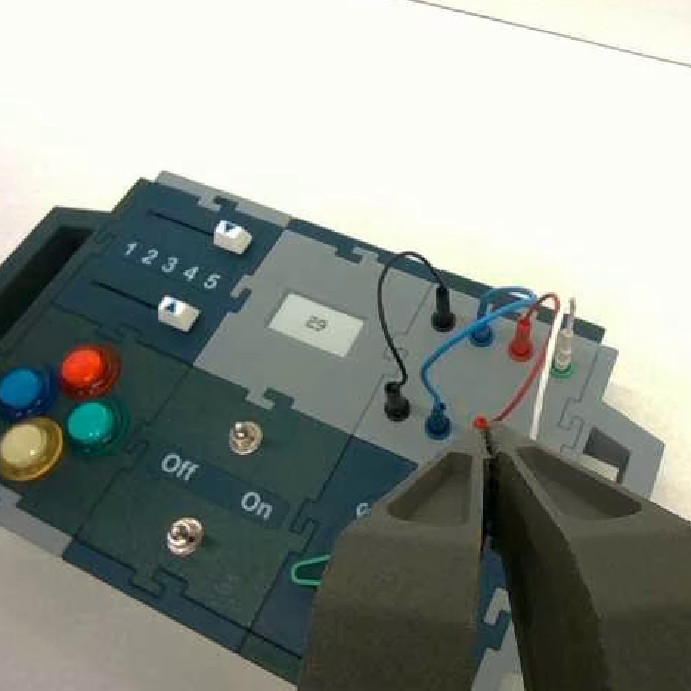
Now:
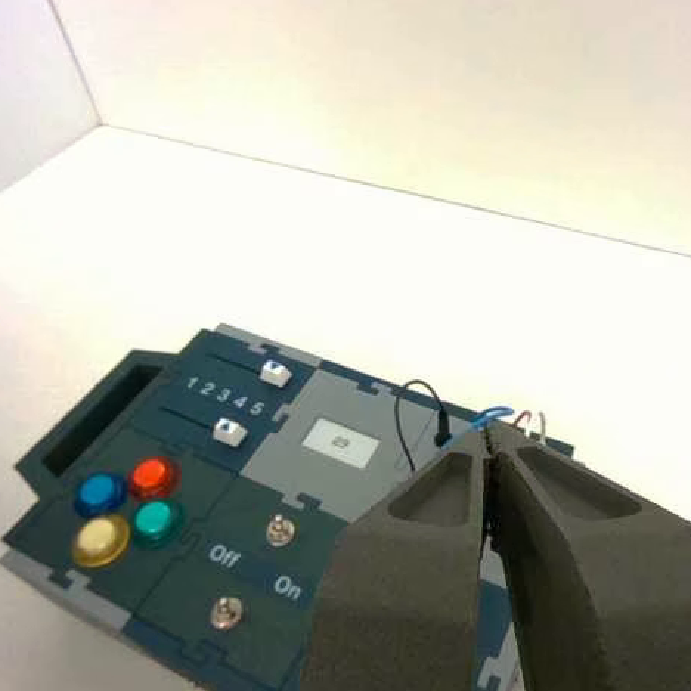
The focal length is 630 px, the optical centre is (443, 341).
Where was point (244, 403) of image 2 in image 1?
[195, 275]
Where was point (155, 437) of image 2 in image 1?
[89, 319]
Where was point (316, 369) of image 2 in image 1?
[284, 230]
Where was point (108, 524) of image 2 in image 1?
[37, 430]
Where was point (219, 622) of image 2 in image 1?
[176, 547]
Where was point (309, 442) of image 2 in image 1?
[277, 324]
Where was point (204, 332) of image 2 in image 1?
[143, 183]
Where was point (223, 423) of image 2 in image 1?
[168, 302]
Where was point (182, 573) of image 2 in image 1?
[129, 488]
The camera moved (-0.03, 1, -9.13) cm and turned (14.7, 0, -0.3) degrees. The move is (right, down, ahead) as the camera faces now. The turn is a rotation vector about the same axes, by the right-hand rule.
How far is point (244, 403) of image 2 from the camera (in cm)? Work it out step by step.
Match in image 1: (195, 275)
Lens distortion: small
With the camera's turn undone = (195, 275) rotated by (-14.7, 0, 0.3) degrees = (193, 436)
Shift in x = 193 - 244 = -51 px
Pixels from centre = 193 - 443 = -250 px
Depth = (focal length × move right - pixels from centre × move ahead) / shift = (630 × (-0.03) - (-250) × (-9.13)) / (-51) = (-18.9 - 2282.5) / (-51) = -2301.4 / (-51) = 45.1 cm
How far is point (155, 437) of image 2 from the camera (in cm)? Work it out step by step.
Match in image 1: (89, 319)
Lens distortion: small
With the camera's turn undone = (89, 319) rotated by (-14.7, 0, 0.3) degrees = (80, 481)
Shift in x = 80 - 155 = -75 px
Pixels from centre = 80 - 443 = -363 px
Depth = (focal length × move right - pixels from centre × move ahead) / shift = (630 × (-0.03) - (-363) × (-9.13)) / (-75) = (-18.9 - 3314.19) / (-75) = -3333.09 / (-75) = 44.4 cm
